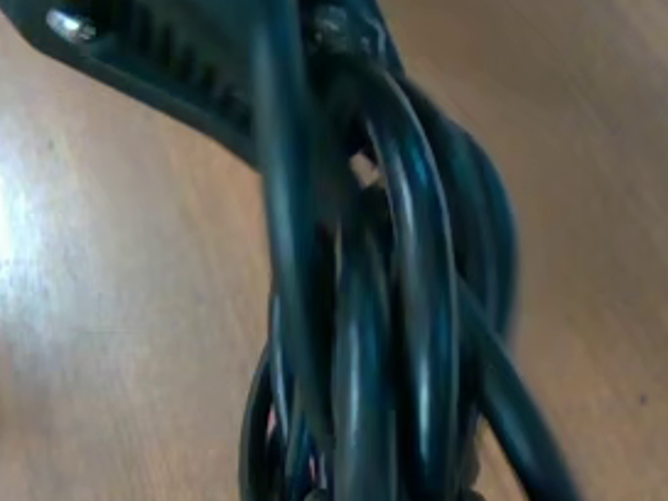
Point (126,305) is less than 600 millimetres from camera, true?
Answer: Yes
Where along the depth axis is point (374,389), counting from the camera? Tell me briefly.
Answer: Point (374,389) has a depth from the camera of 87 millimetres.
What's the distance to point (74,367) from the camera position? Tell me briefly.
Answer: The range from the camera to point (74,367) is 479 millimetres.
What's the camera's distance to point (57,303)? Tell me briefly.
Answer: The range from the camera to point (57,303) is 503 millimetres.
